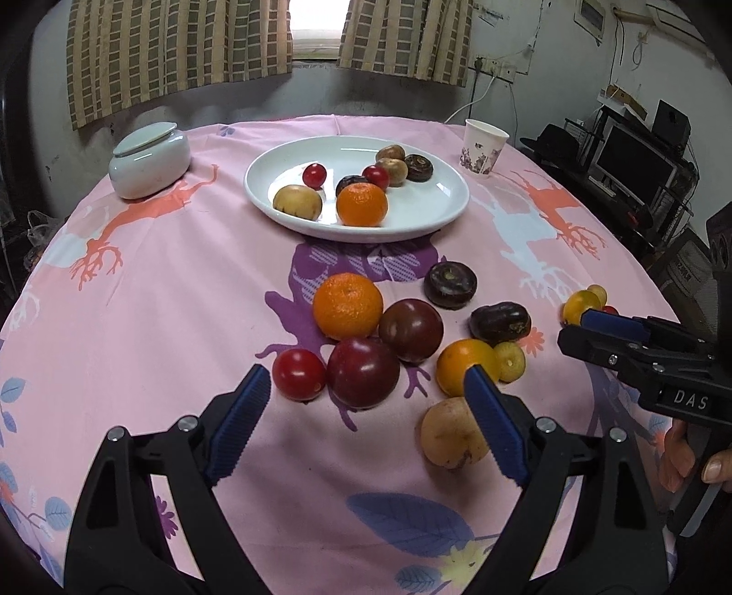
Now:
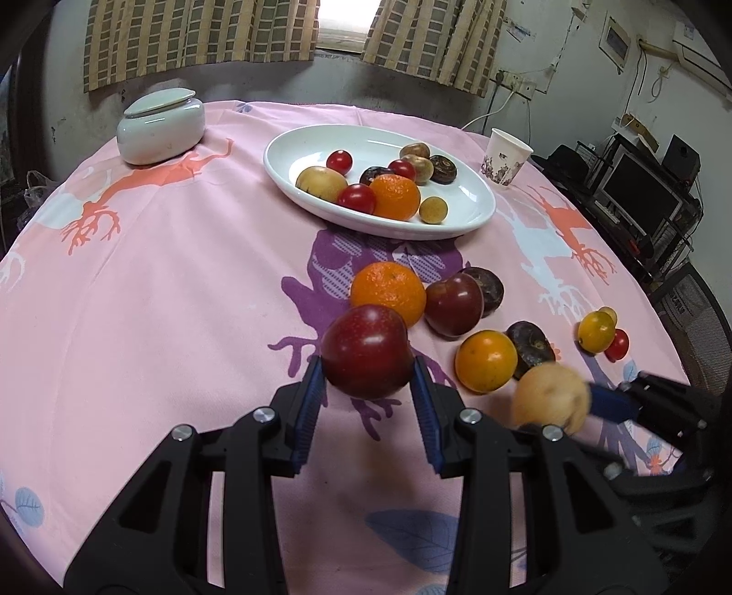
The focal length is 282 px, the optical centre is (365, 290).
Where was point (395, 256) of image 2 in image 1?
[369, 260]
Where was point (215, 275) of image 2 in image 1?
[208, 296]
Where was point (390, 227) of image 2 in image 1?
[362, 234]
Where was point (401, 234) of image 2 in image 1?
[374, 238]
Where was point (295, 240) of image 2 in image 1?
[276, 256]
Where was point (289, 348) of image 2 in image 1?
[273, 354]
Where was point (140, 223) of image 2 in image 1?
[139, 255]
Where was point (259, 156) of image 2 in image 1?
[241, 180]
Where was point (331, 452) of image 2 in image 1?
[313, 442]
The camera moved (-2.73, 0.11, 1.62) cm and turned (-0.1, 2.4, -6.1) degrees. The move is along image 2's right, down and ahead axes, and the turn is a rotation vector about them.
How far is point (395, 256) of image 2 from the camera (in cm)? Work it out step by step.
Same point in image 1: (369, 260)
Lens distortion: small
Corrected for the turn = (369, 260) rotated by (0.1, -2.4, 6.1) degrees = (360, 259)
Parallax in x = 360 - 395 = -35 px
Pixels from centre = 360 - 365 = -5 px
Depth = (focal length * move right - pixels from centre * move ahead) / parallax = (282 * (-2.73) - (-5) * 1.62) / (-35) = (-769.86 - (-8.1)) / (-35) = -761.76 / (-35) = 21.8 cm
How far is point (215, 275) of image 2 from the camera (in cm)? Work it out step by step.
Same point in image 1: (208, 296)
Lens distortion: too large to triangulate
Depth: about 17.3 cm
